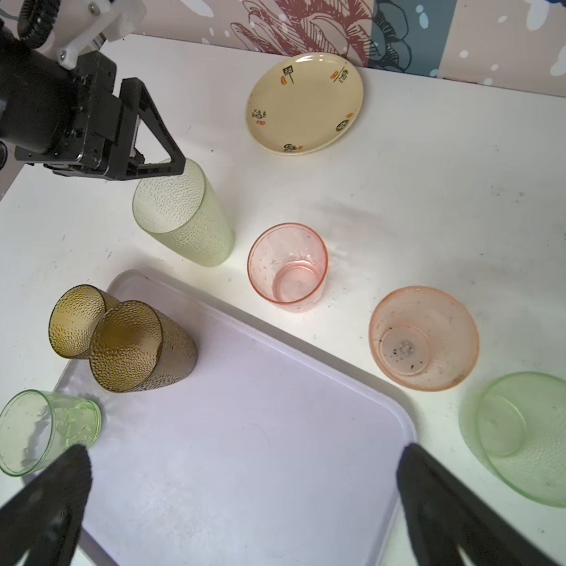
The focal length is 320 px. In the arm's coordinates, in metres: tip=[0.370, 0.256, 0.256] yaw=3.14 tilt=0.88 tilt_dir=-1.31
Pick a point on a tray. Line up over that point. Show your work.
Tray: pixel (234, 489)
Where the gripper would land: (320, 430)
Error right in the image ≈ -0.087 m
Error up in the image ≈ -0.052 m
Image right, in the arm's axes = (cos(yaw), sin(yaw)) = (cos(3.14), sin(3.14)) = (-1.000, 0.002)
Image up, in the arm's axes = (-sin(yaw), cos(yaw)) = (-0.002, -1.000)
Move = error right * image right + error up * image up = -0.087 * (-1.000, 0.002) + (-0.052) * (-0.002, -1.000) = (0.087, 0.052) m
Target = tip + move = (0.370, 0.256) + (0.087, 0.052) = (0.457, 0.308) m
Distance to move = sqrt(0.087^2 + 0.052^2) = 0.101 m
Lined up to begin with (within 0.02 m)? 0.101 >= 0.02, so no
